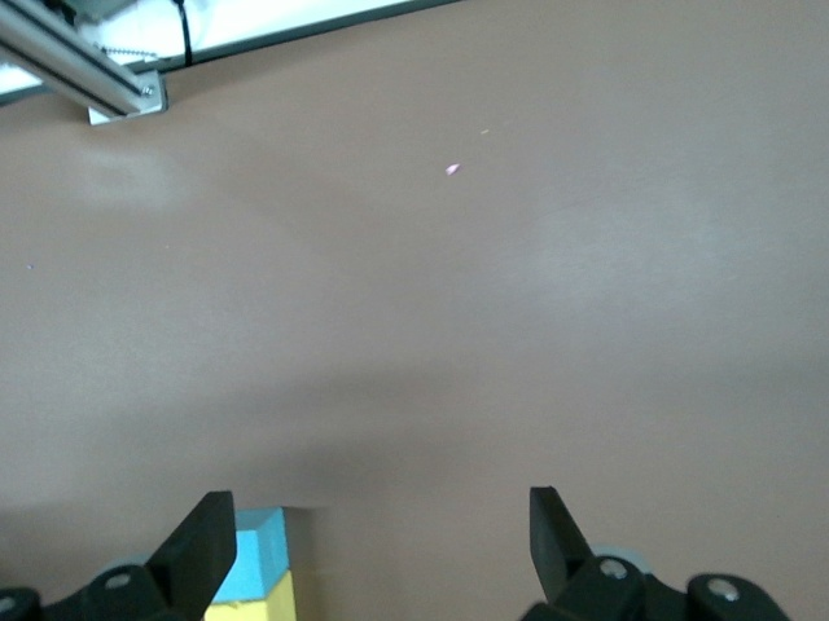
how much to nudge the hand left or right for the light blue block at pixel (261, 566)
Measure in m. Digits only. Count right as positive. -0.122
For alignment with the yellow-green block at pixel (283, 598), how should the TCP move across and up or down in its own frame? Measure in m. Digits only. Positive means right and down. [-0.112, 0.239]
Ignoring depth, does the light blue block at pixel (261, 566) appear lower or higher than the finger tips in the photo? lower
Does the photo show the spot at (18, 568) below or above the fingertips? below
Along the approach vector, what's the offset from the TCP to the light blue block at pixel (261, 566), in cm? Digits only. 24.8
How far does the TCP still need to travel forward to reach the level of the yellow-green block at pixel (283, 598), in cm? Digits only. 27.3
